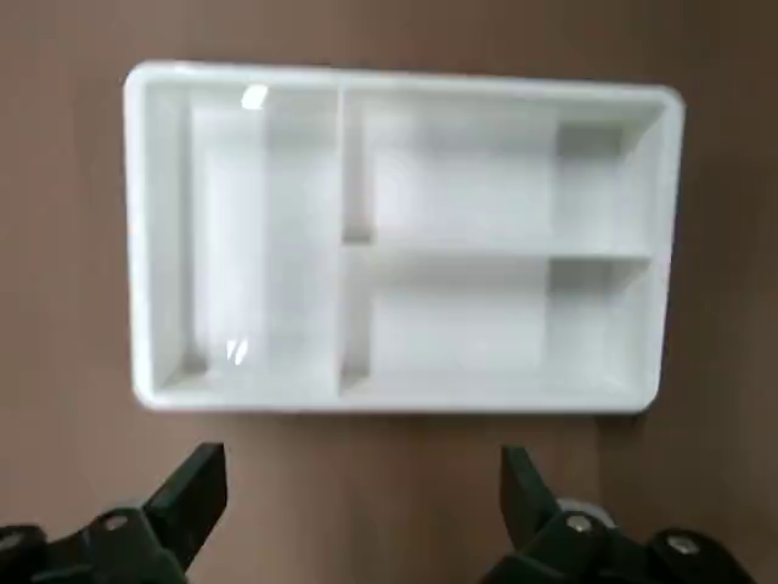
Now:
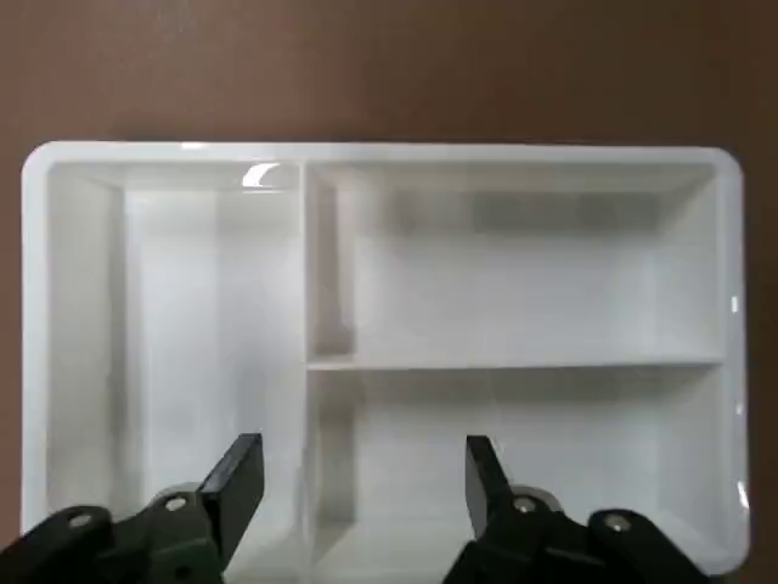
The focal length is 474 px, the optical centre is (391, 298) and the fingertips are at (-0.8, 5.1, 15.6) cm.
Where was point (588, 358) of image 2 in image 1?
[553, 251]
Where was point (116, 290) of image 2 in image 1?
[185, 187]
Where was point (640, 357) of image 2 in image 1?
[593, 251]
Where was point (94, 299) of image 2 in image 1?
[172, 197]
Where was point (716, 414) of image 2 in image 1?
[647, 298]
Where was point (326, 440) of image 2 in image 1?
[351, 308]
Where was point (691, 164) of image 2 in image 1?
[645, 101]
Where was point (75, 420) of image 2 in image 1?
[163, 293]
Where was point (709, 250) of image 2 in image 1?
[652, 169]
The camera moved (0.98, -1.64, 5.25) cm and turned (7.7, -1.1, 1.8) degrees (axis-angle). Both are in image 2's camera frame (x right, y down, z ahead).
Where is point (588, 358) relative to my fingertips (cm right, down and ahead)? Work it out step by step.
Same point in image 1: (553, 251)
Lens distortion: small
Corrected for the turn = (553, 251) rotated by (-7.7, 1.1, -1.8) degrees = (562, 310)
Disparity in y = 310 - 358 = -48 px
Pixels from centre = 310 - 298 = 12 px
Depth = (focal length * move down - pixels from centre * move ahead) / disparity = (474 * (-1.64) - 12 * 5.25) / (-48) = (-777.36 - 63) / (-48) = -840.36 / (-48) = 17.5 cm
Right of the camera = (x - centre x) * depth / focal length = (588 - 391) * 17.5 / 474 = 7.3 cm
Down from the camera = (y - centre y) * depth / focal length = (358 - 298) * 17.5 / 474 = 2.2 cm
Offset = (right, down, depth) - fingertips = (7.3, 2.2, 17.5) - (-0.8, 5.1, 15.6) = (8.1, -2.9, 1.9) cm
Between the fingers? no
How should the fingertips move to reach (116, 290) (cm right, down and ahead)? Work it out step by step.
Same point in image 1: (185, 187)
Lens distortion: small
Corrected for the turn = (185, 187) rotated by (-7.7, 1.1, -1.8) degrees = (198, 259)
Disparity in x = 198 - 116 = 82 px
Pixels from centre = 198 - 391 = -193 px
Depth = (focal length * move right - pixels from centre * move ahead) / disparity = (474 * 0.98 - (-193) * 5.25) / 82 = (464.52 - (-1013.25)) / 82 = 1477.77 / 82 = 18.0 cm
Right of the camera ~ -10.6 cm
Down from the camera ~ -0.3 cm
Offset = (right, down, depth) - fingertips = (-10.6, -0.3, 18.0) - (-0.8, 5.1, 15.6) = (-9.8, -5.4, 2.4) cm
Between the fingers? no
